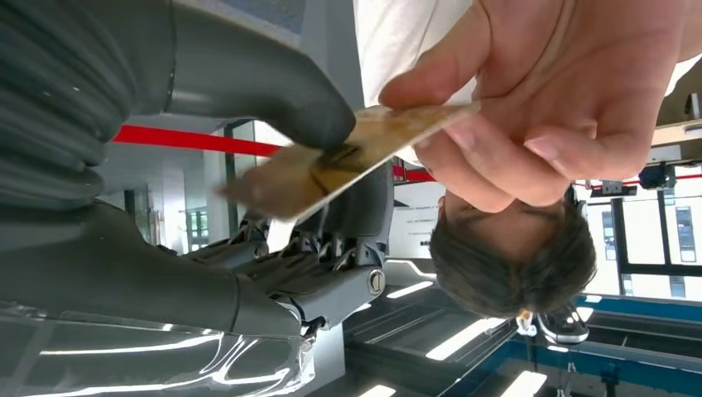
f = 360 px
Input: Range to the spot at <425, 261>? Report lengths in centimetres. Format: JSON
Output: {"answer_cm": 870.7}
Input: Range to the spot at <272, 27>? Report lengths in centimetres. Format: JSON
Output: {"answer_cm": 192.7}
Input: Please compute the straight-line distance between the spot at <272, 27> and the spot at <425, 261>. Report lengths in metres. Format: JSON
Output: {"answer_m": 7.531}
